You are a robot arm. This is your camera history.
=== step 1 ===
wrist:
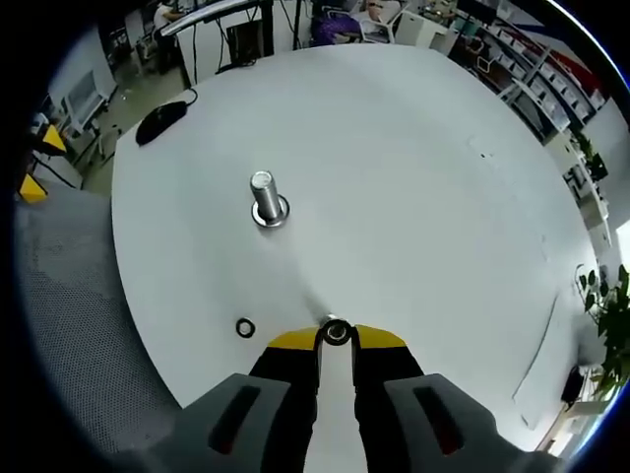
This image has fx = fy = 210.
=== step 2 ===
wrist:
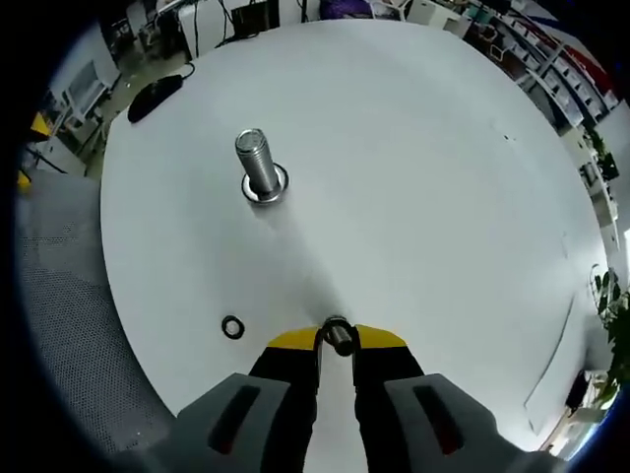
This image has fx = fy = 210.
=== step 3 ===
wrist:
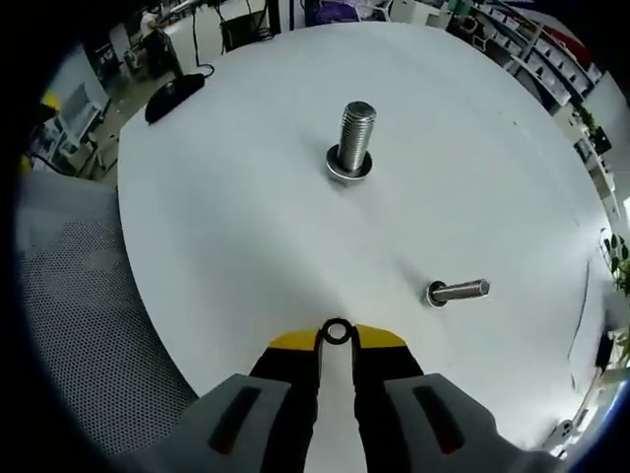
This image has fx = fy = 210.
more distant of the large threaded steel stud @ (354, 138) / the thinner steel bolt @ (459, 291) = large threaded steel stud
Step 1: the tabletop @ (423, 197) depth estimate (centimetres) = 23.9
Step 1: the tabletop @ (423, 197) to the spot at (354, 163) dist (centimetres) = 9.7
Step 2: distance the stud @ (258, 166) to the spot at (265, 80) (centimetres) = 19.0
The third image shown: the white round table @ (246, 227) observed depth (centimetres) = 15.2
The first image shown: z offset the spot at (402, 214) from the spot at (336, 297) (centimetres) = 3.7
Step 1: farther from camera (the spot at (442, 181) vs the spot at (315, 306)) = spot at (442, 181)
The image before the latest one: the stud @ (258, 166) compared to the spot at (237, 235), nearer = stud @ (258, 166)
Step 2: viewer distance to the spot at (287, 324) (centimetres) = 14.1
